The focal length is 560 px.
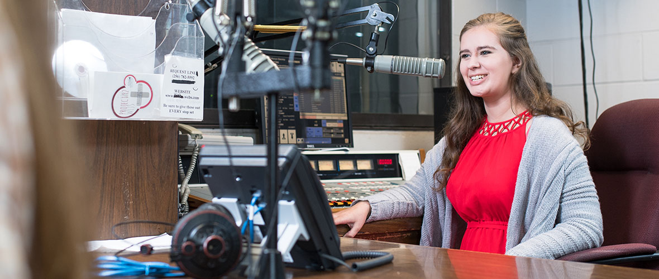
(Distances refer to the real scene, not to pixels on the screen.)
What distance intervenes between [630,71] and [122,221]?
2.59m

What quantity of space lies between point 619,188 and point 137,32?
4.70 feet

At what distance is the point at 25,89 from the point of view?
0.86ft

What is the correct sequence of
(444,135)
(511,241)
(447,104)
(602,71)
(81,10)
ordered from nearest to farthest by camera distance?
(81,10) → (511,241) → (444,135) → (447,104) → (602,71)

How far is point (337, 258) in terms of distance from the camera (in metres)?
0.79

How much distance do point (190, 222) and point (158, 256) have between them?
27 cm

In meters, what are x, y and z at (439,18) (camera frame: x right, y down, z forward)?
(0.57, -0.63, 2.90)

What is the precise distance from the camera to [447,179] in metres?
1.80

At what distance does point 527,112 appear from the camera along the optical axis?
1757mm

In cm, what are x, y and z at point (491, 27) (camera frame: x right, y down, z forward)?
(51, -35, 176)

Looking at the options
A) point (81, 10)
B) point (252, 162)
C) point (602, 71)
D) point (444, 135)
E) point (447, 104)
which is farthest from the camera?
point (602, 71)

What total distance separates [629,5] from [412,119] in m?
1.23

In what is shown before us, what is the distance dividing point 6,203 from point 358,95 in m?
2.40

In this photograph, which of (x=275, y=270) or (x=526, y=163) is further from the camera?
(x=526, y=163)

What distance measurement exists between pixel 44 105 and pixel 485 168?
1561mm

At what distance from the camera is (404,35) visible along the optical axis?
2.83 metres

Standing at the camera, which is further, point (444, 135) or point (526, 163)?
point (444, 135)

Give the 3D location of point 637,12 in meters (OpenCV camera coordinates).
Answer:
(1.53, -0.63, 2.79)

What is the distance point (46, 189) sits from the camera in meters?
0.27

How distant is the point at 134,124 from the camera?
117 centimetres

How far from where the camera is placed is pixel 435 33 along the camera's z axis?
292 cm

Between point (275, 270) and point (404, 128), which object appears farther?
point (404, 128)

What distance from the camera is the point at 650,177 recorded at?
5.30 ft
